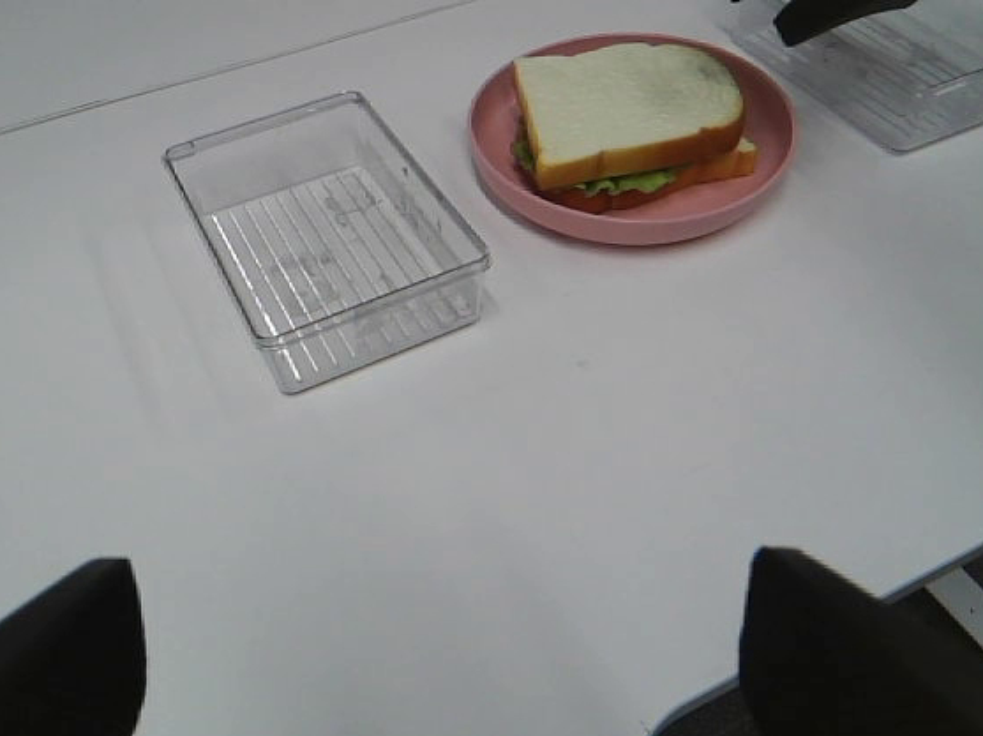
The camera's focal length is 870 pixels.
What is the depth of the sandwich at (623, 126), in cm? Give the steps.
Real size ≈ 13.9 cm
Endpoints: (514, 142), (741, 109)
Size in pixels = √((741 - 514)² + (142 - 109)²) = 229 px
Depth = focal length × real size / size in pixels = 870 × 13.9 / 229 = 52.8 cm
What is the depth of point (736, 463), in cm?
42.6
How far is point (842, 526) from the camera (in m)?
0.401
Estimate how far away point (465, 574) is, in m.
0.394
